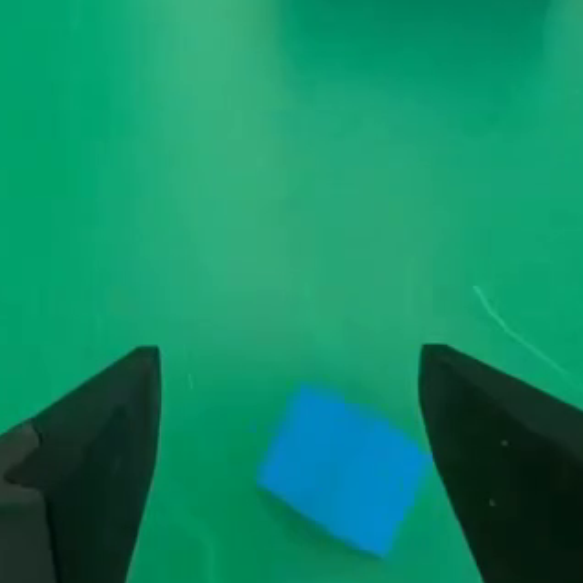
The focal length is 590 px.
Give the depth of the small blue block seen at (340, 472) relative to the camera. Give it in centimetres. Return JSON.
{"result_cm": 16.2}
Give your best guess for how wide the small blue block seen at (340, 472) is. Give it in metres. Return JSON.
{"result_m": 0.041}
